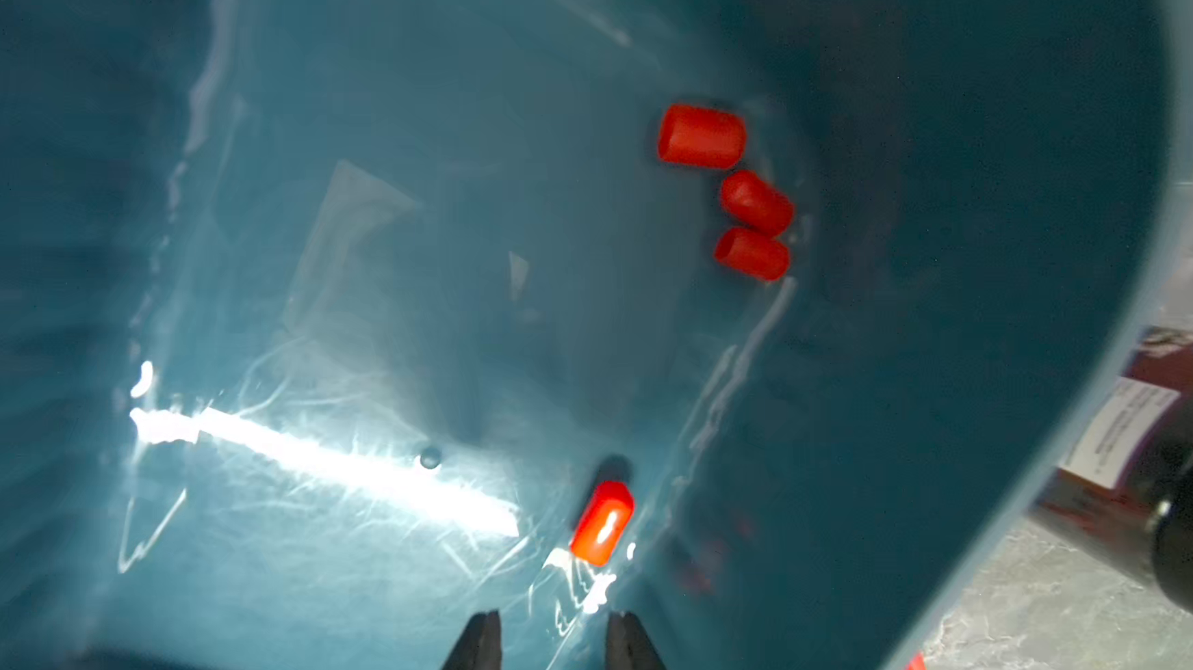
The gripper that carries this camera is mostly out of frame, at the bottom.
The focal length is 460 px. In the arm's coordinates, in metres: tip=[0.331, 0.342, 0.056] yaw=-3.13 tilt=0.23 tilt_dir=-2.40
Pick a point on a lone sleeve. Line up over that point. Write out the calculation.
Lone sleeve: pixel (603, 522)
Spot straight below the gripper: (527, 521)
Error right in the picture ≈ 0.020 m
Error up in the picture ≈ 0.003 m
Picture right, in the arm's axes = (cos(yaw), sin(yaw)) = (cos(-3.13), sin(-3.13)) = (-1.000, -0.012)
Picture up, in the arm's axes = (-sin(yaw), cos(yaw)) = (0.012, -1.000)
Move = error right · picture right + error up · picture up = 0.020 · (-1.000, -0.012) + 0.003 · (0.012, -1.000) = (-0.020, -0.003) m
New position = tip + move = (0.331, 0.342) + (-0.020, -0.003) = (0.311, 0.339) m
Length of the move = √((-0.020)² + (-0.003)²) = 0.02022 m
Lined up already (within 0.02 m)? 0.02022 ≥ 0.02, so no
